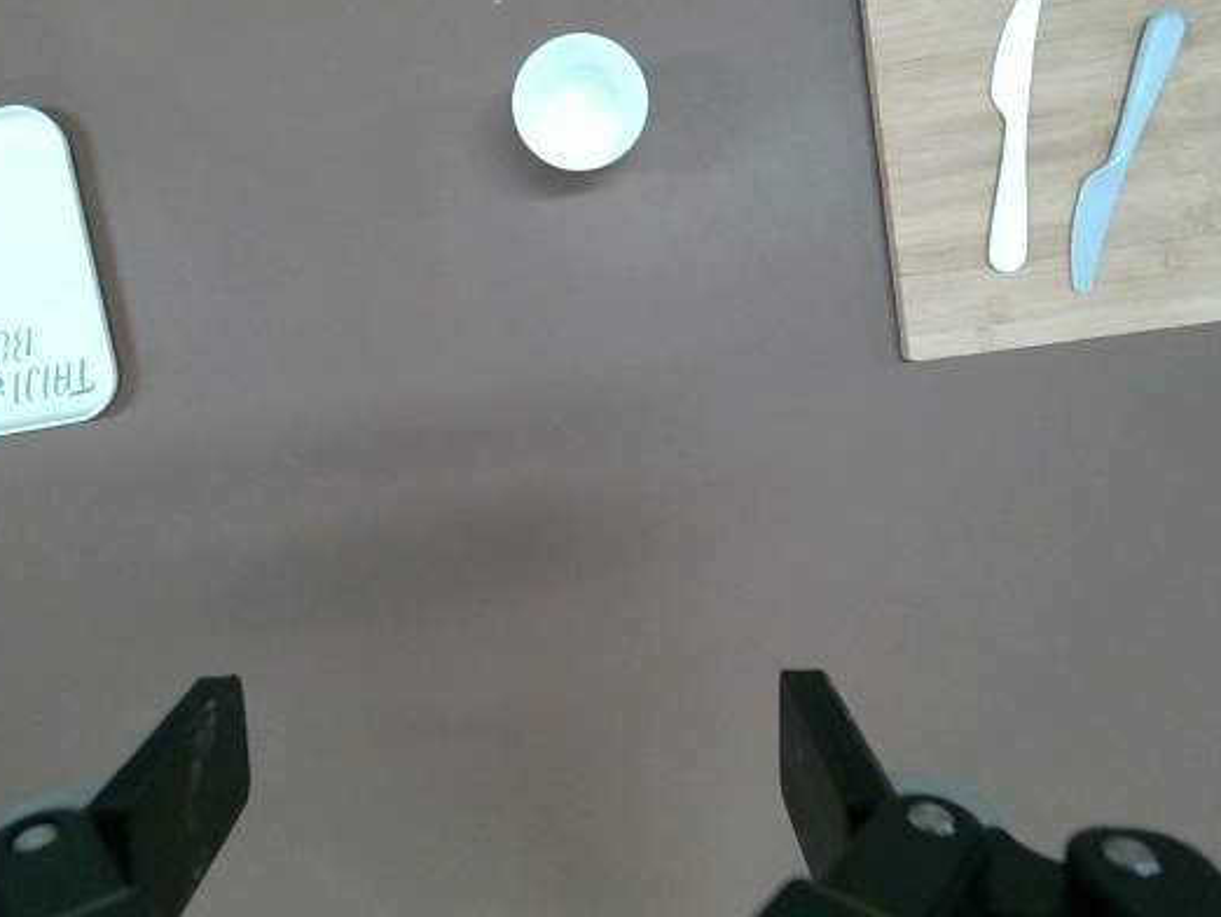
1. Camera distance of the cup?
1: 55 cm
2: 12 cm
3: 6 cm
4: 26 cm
1
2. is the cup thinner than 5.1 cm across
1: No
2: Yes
1
